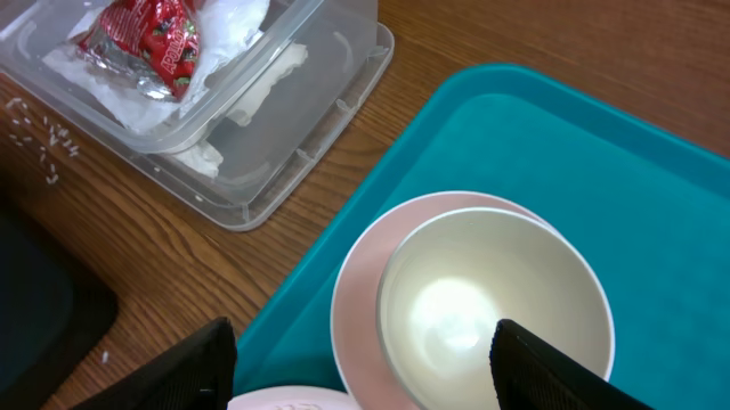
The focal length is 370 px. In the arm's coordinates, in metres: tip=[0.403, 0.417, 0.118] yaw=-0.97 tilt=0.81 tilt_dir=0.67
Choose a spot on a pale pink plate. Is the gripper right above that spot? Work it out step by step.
Pale pink plate: pixel (371, 383)
Where the gripper would land: (373, 343)
Offset right in the image ≈ -0.001 m
Offset up in the image ≈ -0.016 m
Image right, in the arm's axes = (cos(yaw), sin(yaw)) = (cos(-0.97), sin(-0.97)) = (0.565, -0.825)
Image up, in the arm's axes = (-sin(yaw), cos(yaw)) = (0.825, 0.565)
Move = offset right × image right + offset up × image up = -0.001 × (0.565, -0.825) + (-0.016) × (0.825, 0.565) = (-0.014, -0.008) m
Goal = tip + move = (0.403, 0.417) + (-0.014, -0.008) = (0.389, 0.409) m
Length of the move = √((-0.014)² + (-0.008)²) = 0.016 m
Lined up (within 0.02 m)? 0.016 < 0.02, so yes
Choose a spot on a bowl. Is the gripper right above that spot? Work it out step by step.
Bowl: pixel (500, 249)
Where the gripper would land: (373, 343)
Offset right in the image ≈ 0.055 m
Offset up in the image ≈ 0.038 m
Image right, in the arm's axes = (cos(yaw), sin(yaw)) = (cos(-0.97), sin(-0.97)) = (0.565, -0.825)
Image up, in the arm's axes = (-sin(yaw), cos(yaw)) = (0.825, 0.565)
Move = offset right × image right + offset up × image up = 0.055 × (0.565, -0.825) + 0.038 × (0.825, 0.565) = (0.062, -0.024) m
Goal = tip + move = (0.403, 0.417) + (0.062, -0.024) = (0.465, 0.393) m
Length of the move = √(0.062² + (-0.024)²) = 0.066 m
Lined up (within 0.02 m)? 0.066 ≥ 0.02, so no
